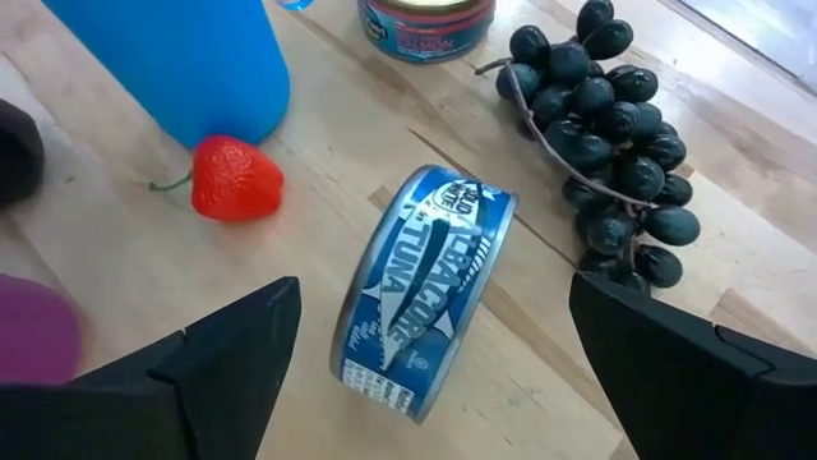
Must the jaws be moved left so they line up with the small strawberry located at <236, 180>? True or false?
true
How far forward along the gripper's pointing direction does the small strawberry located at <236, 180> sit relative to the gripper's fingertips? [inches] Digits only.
3.2
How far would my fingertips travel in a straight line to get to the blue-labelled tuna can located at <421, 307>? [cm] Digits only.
0.7
